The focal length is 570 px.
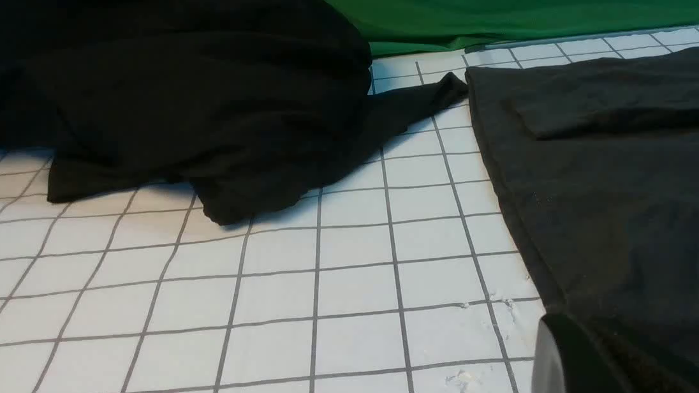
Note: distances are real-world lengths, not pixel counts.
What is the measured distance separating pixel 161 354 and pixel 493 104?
33.1 centimetres

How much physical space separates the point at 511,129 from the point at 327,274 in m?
0.208

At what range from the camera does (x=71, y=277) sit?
362 mm

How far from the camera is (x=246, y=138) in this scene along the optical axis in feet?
1.249

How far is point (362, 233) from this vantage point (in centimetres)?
37.1

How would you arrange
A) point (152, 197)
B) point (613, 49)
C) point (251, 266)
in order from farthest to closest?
1. point (613, 49)
2. point (152, 197)
3. point (251, 266)

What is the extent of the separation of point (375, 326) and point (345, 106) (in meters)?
0.201

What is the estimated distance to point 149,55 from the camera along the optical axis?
423mm

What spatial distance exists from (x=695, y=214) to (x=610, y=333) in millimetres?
283

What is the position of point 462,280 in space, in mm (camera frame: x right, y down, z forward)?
(64, 48, 324)

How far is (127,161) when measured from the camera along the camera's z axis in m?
0.425

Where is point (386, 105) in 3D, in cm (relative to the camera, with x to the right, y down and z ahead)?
(3.2, -7.8, 49.1)

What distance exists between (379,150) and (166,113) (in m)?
0.160

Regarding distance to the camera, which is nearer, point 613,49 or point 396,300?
point 396,300

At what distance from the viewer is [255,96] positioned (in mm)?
399

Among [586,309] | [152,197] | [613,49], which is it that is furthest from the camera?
[613,49]

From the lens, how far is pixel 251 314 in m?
0.320

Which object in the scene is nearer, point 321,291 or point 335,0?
point 321,291

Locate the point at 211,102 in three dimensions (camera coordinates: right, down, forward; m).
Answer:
(-0.094, -0.064, 0.396)

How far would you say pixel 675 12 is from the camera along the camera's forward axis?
58.8cm

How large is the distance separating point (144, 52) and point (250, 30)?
8.2 centimetres

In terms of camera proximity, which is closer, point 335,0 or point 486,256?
point 486,256

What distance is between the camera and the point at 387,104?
49.4 centimetres
